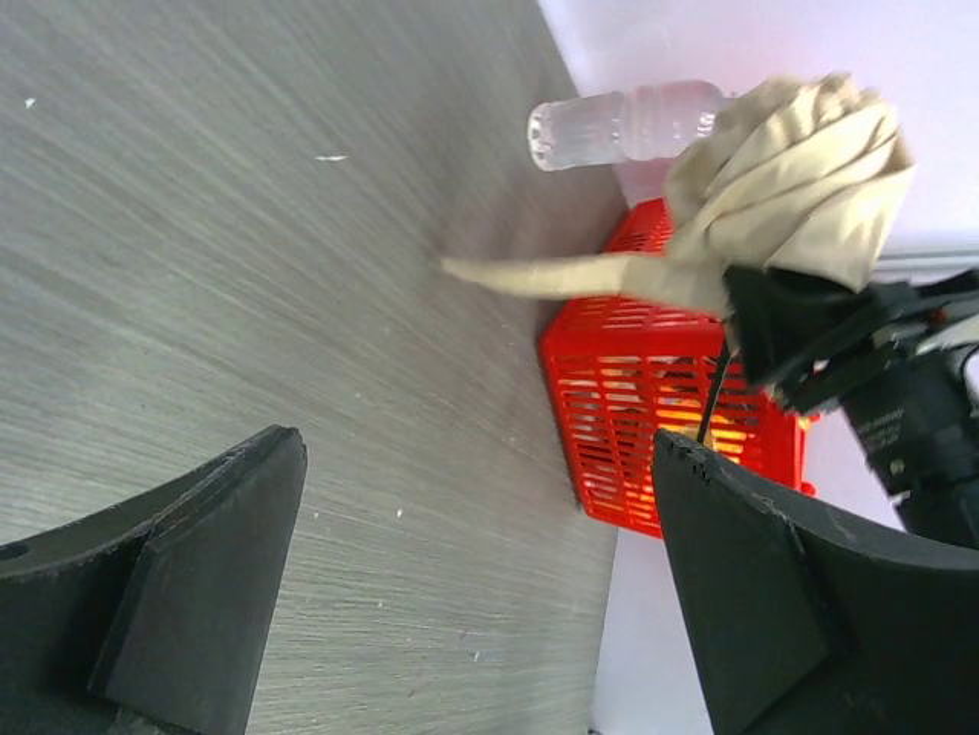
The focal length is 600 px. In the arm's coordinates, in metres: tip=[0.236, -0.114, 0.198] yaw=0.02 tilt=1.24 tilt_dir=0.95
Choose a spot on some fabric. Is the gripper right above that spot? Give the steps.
Fabric: pixel (797, 182)
Going straight down, the gripper lands at: (79, 412)
Offset right in the image ≈ 0.230 m
Offset up in the image ≈ 0.115 m
Image right, in the arm's axes = (cos(yaw), sin(yaw)) = (cos(0.02), sin(0.02)) = (1.000, 0.020)
Image up, in the arm's axes = (-sin(yaw), cos(yaw)) = (-0.020, 1.000)
Move = offset right × image right + offset up × image up = 0.230 × (1.000, 0.020) + 0.115 × (-0.020, 1.000) = (0.228, 0.120) m
Target = tip + move = (0.236, -0.114) + (0.228, 0.120) = (0.464, 0.006) m
Distance to move = √(0.228² + 0.120²) = 0.258 m
Lined up (within 0.02 m)? 0.258 ≥ 0.02, so no
